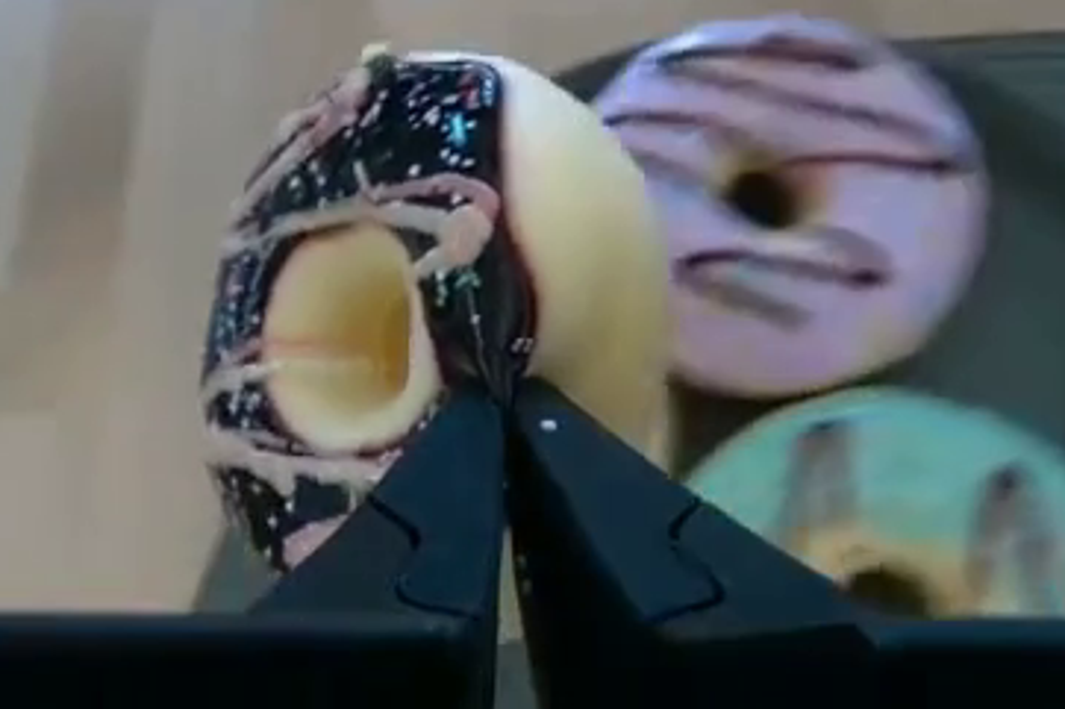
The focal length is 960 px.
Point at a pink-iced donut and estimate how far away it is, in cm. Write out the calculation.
Location: (798, 139)
Endpoints: (755, 21), (861, 370)
Apparent size = √((861 - 755)² + (370 - 21)²) = 365 px
True size ≈ 7.7 cm
Distance = focal length × true size / apparent size = 960 × 7.7 / 365 = 20.3 cm
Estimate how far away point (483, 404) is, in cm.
9.8
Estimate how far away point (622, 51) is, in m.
0.24
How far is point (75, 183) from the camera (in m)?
0.34
